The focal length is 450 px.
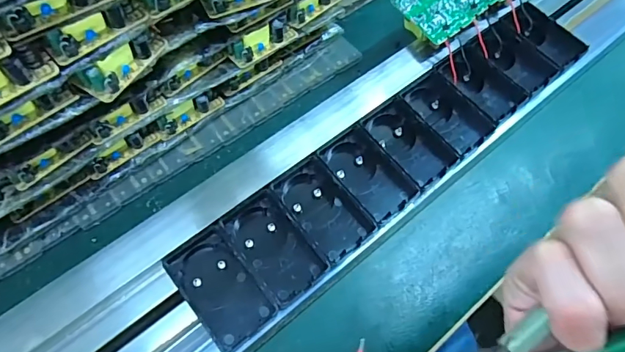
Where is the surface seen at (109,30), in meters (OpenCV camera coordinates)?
(-0.129, -0.093, 0.285)

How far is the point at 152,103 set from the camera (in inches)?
14.28

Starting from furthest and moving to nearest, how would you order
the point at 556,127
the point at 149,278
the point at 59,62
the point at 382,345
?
1. the point at 556,127
2. the point at 382,345
3. the point at 149,278
4. the point at 59,62

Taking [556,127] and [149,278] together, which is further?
[556,127]

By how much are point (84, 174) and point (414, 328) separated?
292 millimetres

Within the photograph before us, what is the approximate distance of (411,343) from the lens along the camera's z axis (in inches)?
14.15

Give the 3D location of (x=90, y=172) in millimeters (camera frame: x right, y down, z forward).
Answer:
(-178, -3, 361)

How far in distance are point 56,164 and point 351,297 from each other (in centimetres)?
25.1

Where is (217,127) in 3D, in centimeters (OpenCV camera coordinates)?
(-8.6, -4.3, 40.6)

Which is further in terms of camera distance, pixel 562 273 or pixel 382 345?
pixel 382 345

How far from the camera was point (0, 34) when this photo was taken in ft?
0.794

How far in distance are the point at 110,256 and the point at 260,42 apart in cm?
21.0

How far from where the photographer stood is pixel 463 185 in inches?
16.29

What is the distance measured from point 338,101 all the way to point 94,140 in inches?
7.55

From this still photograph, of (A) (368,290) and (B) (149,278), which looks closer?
(B) (149,278)

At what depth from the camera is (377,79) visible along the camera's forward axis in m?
0.369

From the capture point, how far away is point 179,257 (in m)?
0.297

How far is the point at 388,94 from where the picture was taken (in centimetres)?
36.2

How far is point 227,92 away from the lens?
1.337 feet

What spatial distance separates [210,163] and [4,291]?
0.606ft

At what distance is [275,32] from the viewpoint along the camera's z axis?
1.276 feet

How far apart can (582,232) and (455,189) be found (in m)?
0.250

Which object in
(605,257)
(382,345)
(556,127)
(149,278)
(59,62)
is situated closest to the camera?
(605,257)
